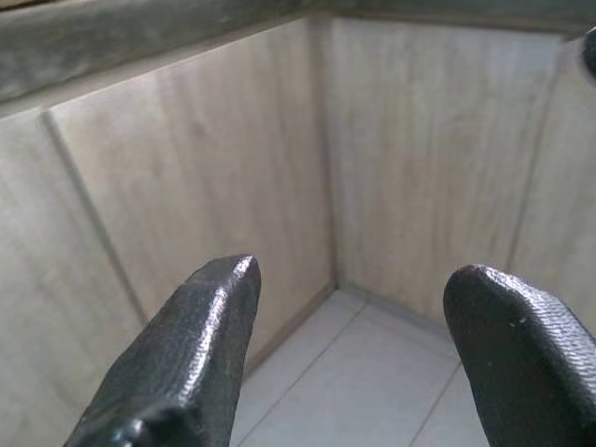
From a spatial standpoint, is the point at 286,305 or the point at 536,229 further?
the point at 286,305

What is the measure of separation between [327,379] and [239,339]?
3.115ft

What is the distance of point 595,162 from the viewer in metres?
0.627

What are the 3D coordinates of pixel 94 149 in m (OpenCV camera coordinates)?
(-0.258, -0.094, 0.589)

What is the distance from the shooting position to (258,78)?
75.7 centimetres

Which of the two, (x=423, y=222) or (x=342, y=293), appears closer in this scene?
(x=423, y=222)

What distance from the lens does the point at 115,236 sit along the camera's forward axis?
2.139 feet

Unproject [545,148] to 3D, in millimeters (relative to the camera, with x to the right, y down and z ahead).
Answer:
(374, -114, 665)

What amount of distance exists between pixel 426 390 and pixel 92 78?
0.818 m

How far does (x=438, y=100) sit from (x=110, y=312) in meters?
0.619

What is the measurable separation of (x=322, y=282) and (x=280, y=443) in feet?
1.336

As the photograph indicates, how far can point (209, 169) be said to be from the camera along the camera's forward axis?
74.0cm

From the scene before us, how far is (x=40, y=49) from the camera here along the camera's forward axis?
50.8cm

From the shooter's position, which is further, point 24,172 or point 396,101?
point 396,101

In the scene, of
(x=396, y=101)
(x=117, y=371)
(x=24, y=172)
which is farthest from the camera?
(x=396, y=101)

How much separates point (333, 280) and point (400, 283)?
0.201m

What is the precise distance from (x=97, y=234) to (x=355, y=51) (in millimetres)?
523

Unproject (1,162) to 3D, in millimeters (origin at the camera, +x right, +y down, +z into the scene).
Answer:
(-327, -67, 515)

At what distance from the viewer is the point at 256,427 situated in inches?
35.72

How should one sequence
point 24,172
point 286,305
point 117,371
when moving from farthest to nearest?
point 286,305 → point 24,172 → point 117,371

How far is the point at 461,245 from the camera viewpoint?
0.870 m

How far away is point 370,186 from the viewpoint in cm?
94.3

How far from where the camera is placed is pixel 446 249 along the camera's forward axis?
89.6 cm
